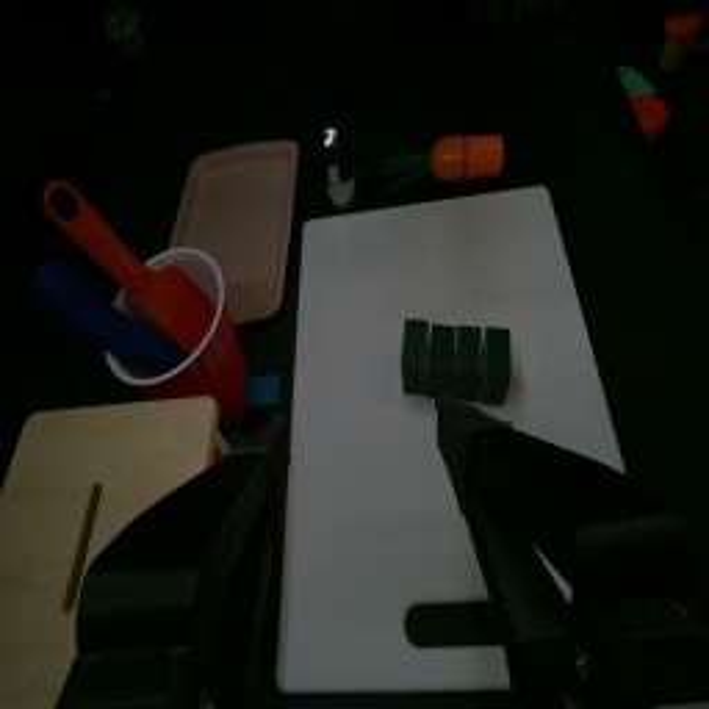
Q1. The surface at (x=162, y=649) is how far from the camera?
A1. ~2.7 inches

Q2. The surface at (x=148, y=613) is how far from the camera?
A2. ~2.7 inches

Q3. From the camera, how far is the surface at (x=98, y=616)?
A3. ~2.7 inches

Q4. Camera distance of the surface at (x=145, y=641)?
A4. ~2.7 inches

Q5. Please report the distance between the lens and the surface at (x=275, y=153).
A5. ~21.1 inches

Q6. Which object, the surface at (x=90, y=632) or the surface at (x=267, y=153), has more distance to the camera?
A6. the surface at (x=267, y=153)

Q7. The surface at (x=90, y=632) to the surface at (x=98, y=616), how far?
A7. ~0.1 inches

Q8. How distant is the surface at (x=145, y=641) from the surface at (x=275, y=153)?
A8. ~20.5 inches

